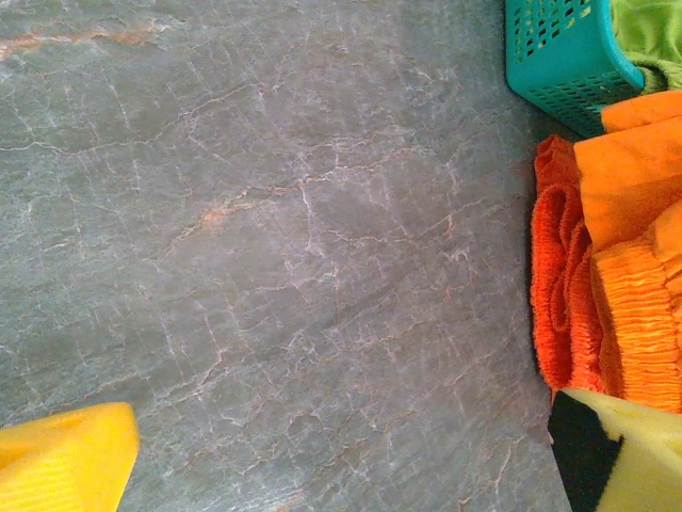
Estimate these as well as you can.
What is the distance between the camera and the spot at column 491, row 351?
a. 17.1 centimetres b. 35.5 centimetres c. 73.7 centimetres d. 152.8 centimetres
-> b. 35.5 centimetres
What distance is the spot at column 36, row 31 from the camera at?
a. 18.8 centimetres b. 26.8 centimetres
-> a. 18.8 centimetres
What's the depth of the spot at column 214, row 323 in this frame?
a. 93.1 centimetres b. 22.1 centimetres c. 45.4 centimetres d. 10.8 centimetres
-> b. 22.1 centimetres
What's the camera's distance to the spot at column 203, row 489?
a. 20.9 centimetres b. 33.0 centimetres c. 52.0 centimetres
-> a. 20.9 centimetres
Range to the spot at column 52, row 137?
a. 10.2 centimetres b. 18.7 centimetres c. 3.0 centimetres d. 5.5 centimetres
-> b. 18.7 centimetres
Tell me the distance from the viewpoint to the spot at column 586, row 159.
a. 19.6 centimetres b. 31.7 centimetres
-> b. 31.7 centimetres
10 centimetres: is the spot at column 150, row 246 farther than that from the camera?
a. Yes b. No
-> a. Yes
